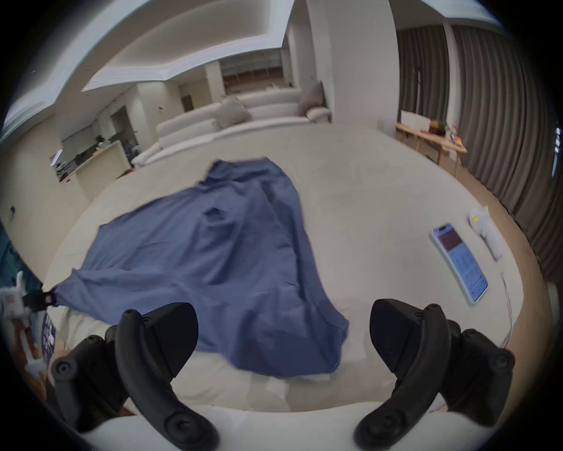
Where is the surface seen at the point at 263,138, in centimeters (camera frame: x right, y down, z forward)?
(-8.2, -39.8, 69.1)

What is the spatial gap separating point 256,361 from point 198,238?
20.5 centimetres

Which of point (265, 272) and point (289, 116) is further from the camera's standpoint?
point (289, 116)

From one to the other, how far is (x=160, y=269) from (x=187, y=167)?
0.481 meters

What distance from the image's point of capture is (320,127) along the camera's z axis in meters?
0.757

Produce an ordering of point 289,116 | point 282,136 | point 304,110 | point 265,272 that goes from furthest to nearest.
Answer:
point 289,116 > point 304,110 > point 282,136 > point 265,272

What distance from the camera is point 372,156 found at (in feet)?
1.393

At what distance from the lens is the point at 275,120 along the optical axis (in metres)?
1.701

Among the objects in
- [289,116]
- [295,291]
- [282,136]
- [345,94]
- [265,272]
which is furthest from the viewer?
[289,116]

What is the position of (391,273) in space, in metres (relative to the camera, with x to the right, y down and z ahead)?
(0.141, 0.061, 0.177)

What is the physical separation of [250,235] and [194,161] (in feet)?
1.813

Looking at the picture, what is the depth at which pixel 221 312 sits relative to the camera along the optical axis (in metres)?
0.167

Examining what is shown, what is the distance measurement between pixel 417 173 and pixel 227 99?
2.434 m

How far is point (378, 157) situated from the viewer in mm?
412

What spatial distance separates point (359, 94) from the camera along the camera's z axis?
1.222 meters

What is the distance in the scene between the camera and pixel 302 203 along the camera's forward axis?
29.6cm

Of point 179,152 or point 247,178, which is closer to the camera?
point 247,178

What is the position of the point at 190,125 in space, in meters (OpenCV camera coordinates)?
(-1.354, -1.493, 1.953)

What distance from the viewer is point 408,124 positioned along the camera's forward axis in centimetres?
106.1

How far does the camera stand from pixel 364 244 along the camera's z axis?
0.215 meters

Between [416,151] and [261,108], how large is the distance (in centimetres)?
189.7

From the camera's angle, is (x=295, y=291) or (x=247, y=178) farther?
(x=247, y=178)

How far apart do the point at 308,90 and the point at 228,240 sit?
2.108 meters
